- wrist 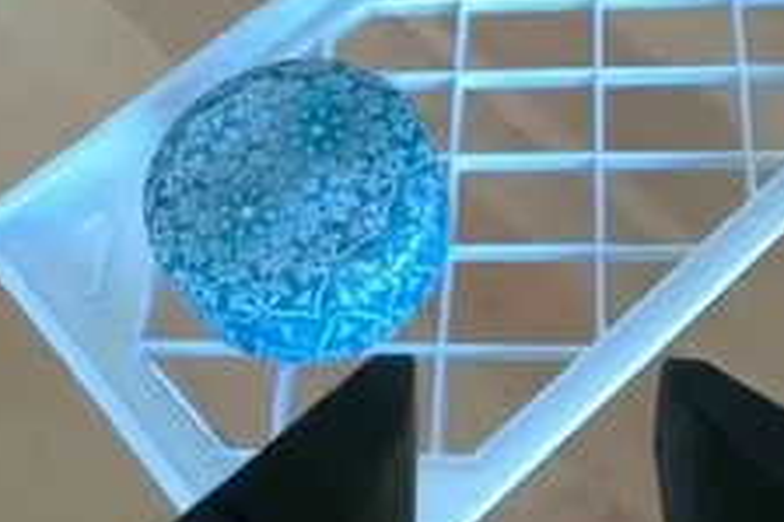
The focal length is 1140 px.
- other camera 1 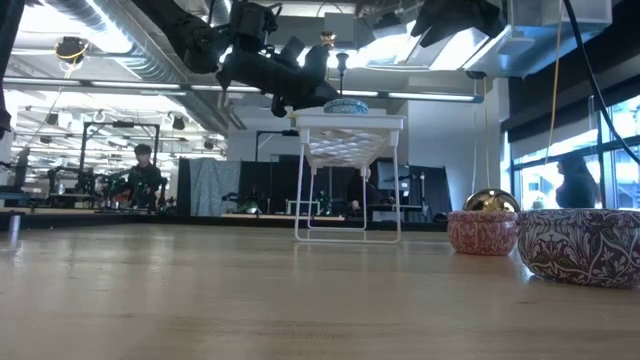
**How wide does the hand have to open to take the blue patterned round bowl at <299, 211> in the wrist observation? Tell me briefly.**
Best guess: 62 mm.

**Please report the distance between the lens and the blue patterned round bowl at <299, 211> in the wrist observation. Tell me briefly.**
About 229 mm.

